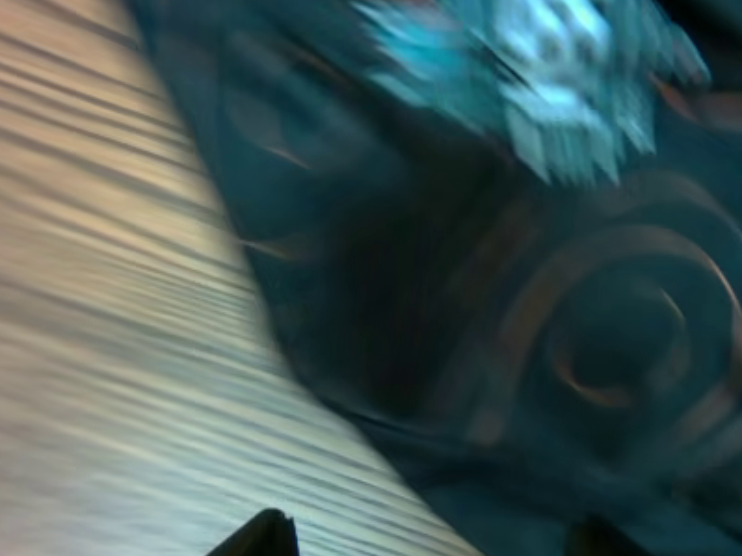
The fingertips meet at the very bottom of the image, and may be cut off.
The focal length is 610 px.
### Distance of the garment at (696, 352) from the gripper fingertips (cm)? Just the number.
10.0

